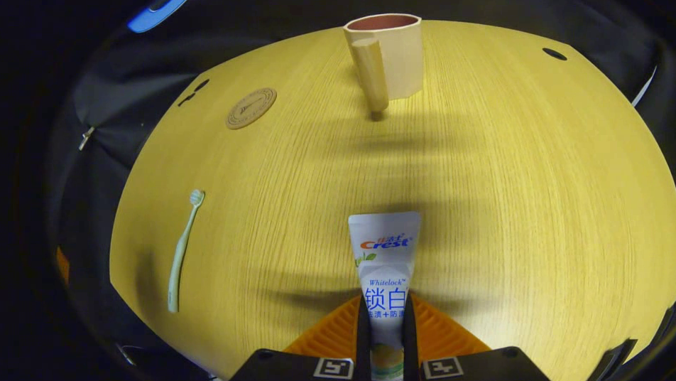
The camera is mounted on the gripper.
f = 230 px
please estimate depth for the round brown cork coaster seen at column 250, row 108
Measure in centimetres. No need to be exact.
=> 29 centimetres
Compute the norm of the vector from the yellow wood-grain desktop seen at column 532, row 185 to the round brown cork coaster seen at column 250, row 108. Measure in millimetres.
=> 342 millimetres
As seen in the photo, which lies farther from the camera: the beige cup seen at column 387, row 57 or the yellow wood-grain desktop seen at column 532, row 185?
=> The beige cup
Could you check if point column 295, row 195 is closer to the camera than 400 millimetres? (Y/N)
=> Y
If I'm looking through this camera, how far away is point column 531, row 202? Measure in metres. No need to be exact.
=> 0.12 metres
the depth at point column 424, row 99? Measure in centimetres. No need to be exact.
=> 20 centimetres
